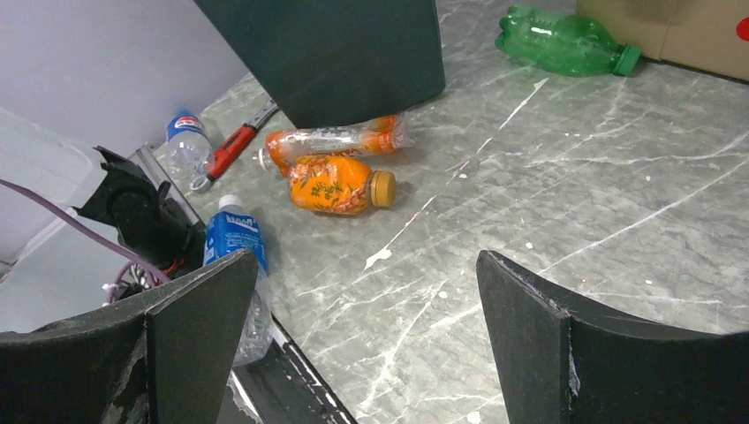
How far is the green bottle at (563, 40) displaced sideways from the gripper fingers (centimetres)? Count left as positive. -21.6
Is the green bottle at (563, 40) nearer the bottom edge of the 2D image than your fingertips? no
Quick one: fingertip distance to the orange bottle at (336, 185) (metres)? 0.282
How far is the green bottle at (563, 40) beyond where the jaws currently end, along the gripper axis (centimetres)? 35.7
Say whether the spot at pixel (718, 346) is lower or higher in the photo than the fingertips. lower
